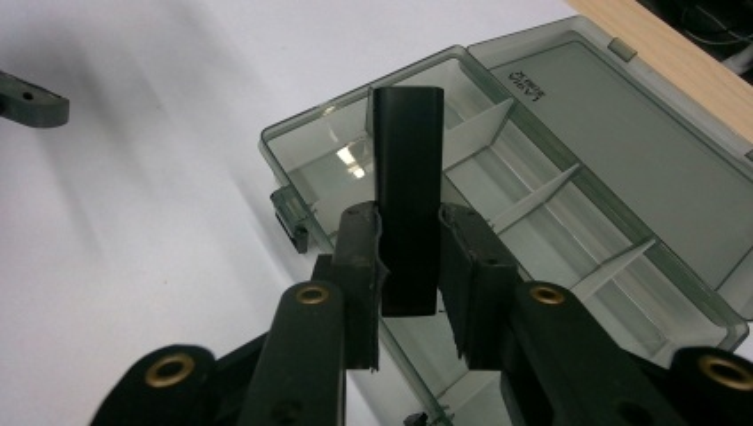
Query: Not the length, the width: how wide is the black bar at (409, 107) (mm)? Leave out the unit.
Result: 15
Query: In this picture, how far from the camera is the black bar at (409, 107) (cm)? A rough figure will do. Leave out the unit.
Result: 9
